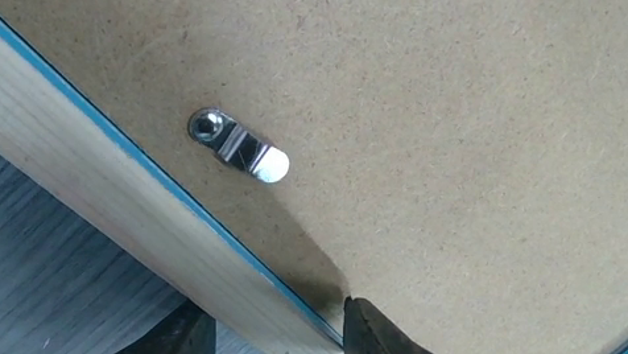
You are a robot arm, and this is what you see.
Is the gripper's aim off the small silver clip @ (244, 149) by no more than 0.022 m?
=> Nope.
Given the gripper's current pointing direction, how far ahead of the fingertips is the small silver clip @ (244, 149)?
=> The small silver clip @ (244, 149) is 0.012 m ahead.
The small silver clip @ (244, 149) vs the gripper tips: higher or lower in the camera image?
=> The small silver clip @ (244, 149) is higher in the camera image.
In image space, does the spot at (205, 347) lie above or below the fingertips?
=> The spot at (205, 347) appears below the fingertips in the picture.
